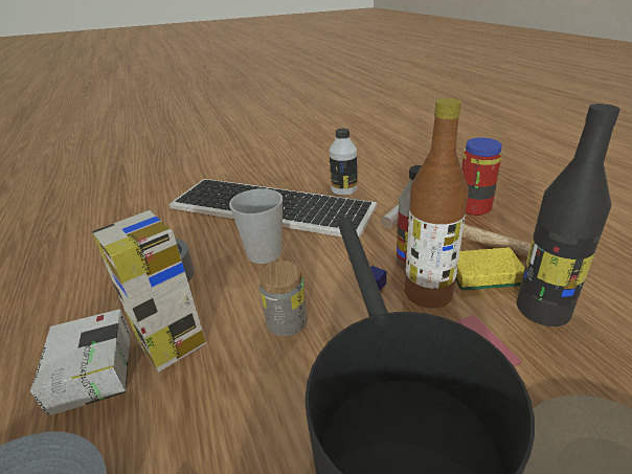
Between pixel (596, 433) and the pot @ (414, 421), how far is it? No need to be exact. Write numbers in words.
Answer:
One hundred ninety-four millimetres
Is it the pot @ (414, 421) or the jar @ (283, 298) that's farther from the camera?
Answer:
The jar
What's the camera depth reading for pixel (596, 433)? No need to be exact. Write numbers in words.
Answer:
Four hundred thirty-five millimetres
How far does the bottle @ (569, 226) lie from the point of view of this shot? No need to be exact. Write numbers in words.
Answer:
Four hundred eighty millimetres
Does the camera see pixel (267, 126) at a greater distance than the sponge @ (489, 269)?
Answer:
Yes
Please identify which of pixel (401, 365) and pixel (285, 54) is nearest the camera.
Answer:
Pixel (401, 365)
